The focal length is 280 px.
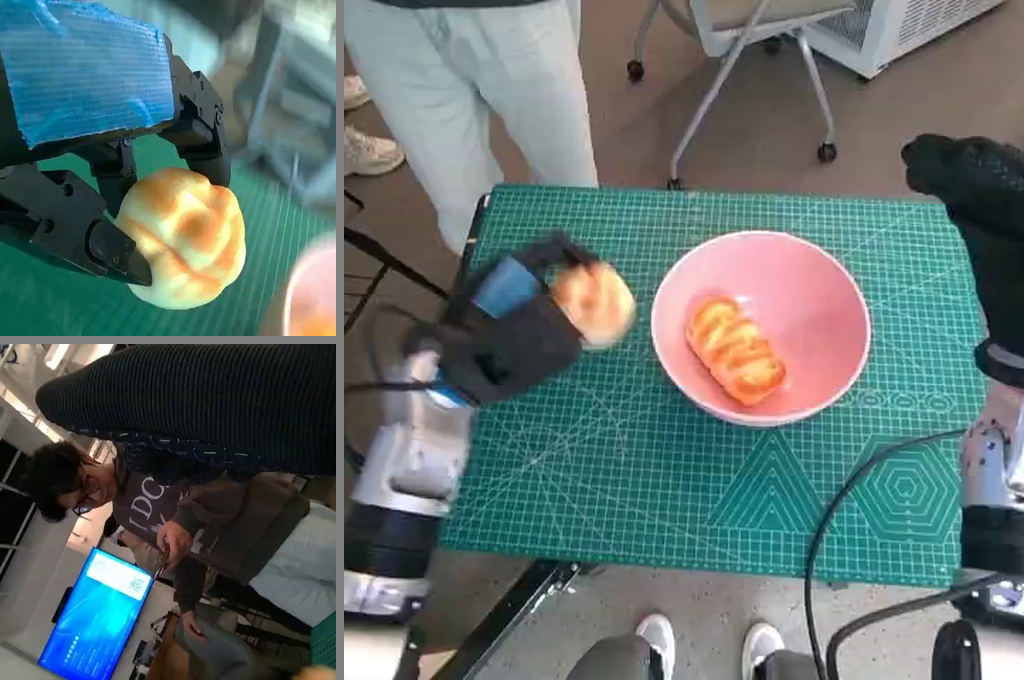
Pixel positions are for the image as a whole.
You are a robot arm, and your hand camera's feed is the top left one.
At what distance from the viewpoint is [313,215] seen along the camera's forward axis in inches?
14.74

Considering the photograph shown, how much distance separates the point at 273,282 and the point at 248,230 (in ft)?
0.20

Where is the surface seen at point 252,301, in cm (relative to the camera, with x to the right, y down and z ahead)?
(7.7, 12.1, 24.4)

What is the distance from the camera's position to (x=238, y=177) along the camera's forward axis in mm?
378

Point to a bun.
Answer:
(189,237)

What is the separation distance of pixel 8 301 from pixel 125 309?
7.8cm

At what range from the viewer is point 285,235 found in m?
0.32

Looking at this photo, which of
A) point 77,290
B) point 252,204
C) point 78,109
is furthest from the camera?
point 252,204

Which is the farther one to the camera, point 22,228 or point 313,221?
point 313,221

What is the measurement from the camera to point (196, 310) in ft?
0.72

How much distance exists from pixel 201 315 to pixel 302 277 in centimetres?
8.6

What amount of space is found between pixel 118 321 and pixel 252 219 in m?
0.19

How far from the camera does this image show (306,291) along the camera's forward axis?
0.648ft

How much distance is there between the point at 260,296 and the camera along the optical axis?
0.818ft

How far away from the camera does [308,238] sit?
0.33 m

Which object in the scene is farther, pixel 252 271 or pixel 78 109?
pixel 252 271

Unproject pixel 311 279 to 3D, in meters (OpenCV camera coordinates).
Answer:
(0.105, 0.081, 0.194)

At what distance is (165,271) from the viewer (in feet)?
0.36
